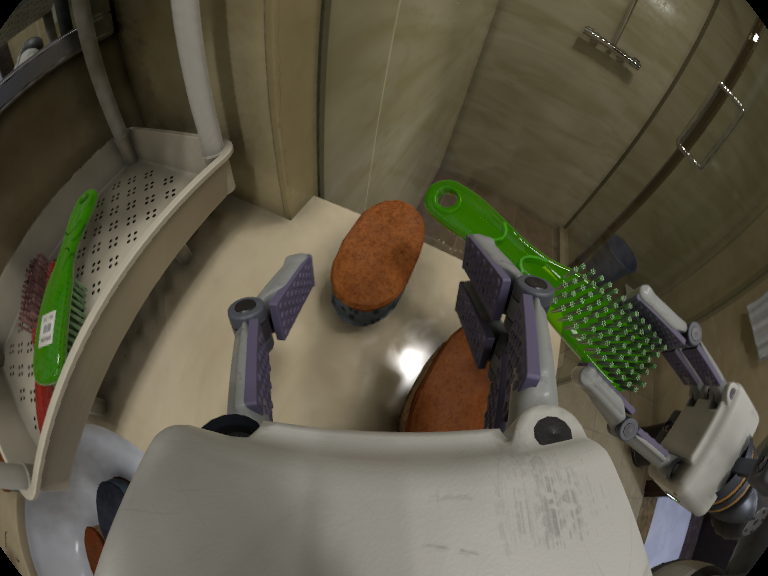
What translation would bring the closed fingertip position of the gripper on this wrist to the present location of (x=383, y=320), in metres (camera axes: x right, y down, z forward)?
(-0.002, 0.029, 0.106)

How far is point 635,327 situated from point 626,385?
33 millimetres

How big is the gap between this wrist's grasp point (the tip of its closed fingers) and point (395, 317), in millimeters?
113

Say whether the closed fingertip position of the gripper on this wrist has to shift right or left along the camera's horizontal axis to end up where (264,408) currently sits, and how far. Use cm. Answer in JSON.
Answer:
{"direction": "left", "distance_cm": 3.3}

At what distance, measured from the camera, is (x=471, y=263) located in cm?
12.3

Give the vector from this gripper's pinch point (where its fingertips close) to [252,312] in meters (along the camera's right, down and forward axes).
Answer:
(-0.047, 0.010, -0.040)

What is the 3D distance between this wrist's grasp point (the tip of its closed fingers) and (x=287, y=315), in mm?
48

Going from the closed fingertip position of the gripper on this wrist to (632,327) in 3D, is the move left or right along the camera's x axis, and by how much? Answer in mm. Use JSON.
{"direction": "right", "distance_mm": 138}

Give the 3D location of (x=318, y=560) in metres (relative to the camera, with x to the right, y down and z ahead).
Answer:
(-0.007, 0.031, 0.020)

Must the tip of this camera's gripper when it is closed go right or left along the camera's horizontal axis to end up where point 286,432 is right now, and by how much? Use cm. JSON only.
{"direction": "left", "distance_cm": 1.8}

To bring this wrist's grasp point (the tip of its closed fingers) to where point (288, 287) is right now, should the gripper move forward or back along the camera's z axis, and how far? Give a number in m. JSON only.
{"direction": "back", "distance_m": 0.022}

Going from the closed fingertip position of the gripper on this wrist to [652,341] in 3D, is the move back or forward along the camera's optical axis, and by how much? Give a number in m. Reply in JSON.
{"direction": "back", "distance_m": 0.021}

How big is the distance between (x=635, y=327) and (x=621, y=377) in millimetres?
29

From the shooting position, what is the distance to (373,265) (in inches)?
8.41

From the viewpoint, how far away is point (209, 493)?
25 millimetres

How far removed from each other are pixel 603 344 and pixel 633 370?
26 millimetres

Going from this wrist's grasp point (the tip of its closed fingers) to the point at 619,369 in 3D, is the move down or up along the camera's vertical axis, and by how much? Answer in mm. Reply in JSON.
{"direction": "down", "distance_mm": 50}

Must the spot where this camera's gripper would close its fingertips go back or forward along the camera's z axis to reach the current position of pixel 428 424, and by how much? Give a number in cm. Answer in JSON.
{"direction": "forward", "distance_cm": 3.2}

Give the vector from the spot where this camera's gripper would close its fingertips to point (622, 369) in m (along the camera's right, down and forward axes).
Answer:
(0.138, 0.049, -0.014)

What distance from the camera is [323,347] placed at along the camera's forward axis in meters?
0.217
